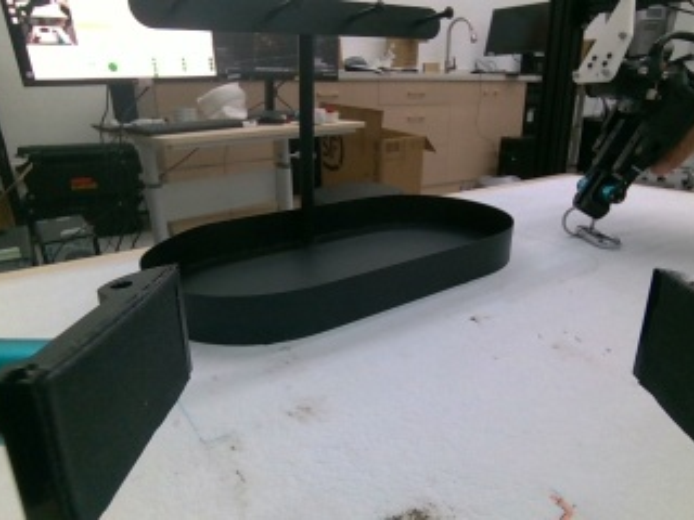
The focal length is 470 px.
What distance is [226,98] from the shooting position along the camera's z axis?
1743 millimetres

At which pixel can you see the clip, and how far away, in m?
(588, 230), 0.437 m

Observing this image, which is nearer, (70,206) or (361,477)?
(361,477)

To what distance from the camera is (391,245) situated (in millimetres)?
417

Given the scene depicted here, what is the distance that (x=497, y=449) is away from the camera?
0.181m

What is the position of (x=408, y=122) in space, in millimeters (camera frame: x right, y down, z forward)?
(394, -873, 2960)

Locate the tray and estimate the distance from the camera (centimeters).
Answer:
(339, 304), 27.1 centimeters

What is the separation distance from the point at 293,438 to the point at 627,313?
222 mm

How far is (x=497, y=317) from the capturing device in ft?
0.935

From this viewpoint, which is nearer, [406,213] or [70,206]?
[406,213]

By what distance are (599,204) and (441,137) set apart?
9.313 feet

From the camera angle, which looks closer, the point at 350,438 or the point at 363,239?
the point at 350,438

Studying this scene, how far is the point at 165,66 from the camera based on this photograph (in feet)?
5.133

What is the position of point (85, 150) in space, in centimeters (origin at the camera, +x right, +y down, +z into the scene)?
(-130.2, -54.7, 237.3)

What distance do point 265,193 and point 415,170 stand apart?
0.762 meters

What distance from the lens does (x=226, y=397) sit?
0.216 metres

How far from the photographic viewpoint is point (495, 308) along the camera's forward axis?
11.64 inches

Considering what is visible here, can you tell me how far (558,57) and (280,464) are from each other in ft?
4.998

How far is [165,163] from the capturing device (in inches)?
94.57
